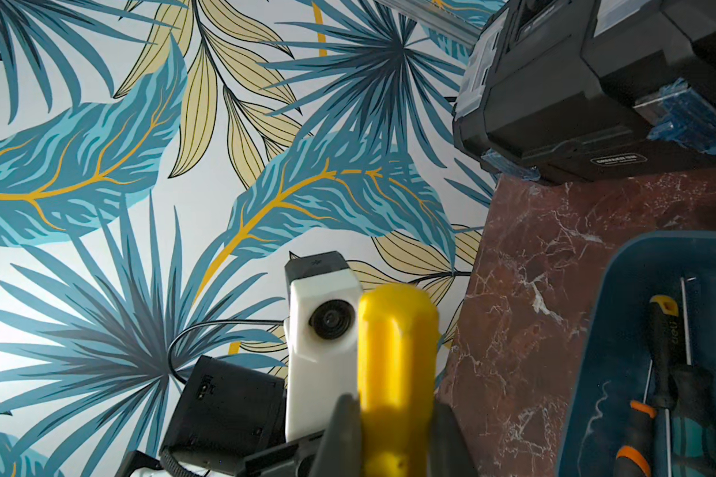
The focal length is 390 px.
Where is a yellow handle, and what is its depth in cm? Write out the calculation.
Position in the image: (399, 318)
Endpoints: (361, 417), (430, 418)
Size in pixels = √((430 - 361)² + (418 - 417)²) = 69 px
Real size ≈ 1.4 cm
Depth = focal length · real size / size in pixels = 390 · 1.4 / 69 = 7.9 cm
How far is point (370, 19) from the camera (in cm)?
79.4
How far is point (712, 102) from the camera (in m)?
0.25
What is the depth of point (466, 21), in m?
0.82
